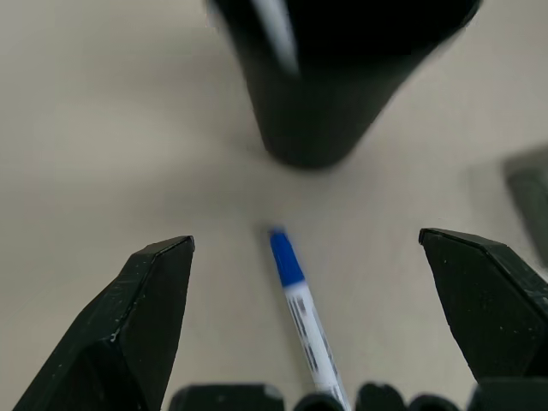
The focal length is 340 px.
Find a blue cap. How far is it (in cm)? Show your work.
Pixel: (289, 271)
Edges: (275, 228), (293, 283)
Apparent size = √((293 − 275)² + (283 − 228)²) = 58 px
True size ≈ 3.1 cm
Distance from the camera = focal length × true size / apparent size = 340 × 3.1 / 58 = 18.2 cm
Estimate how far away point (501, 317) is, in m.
0.069
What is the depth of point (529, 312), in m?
0.061
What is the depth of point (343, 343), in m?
0.173
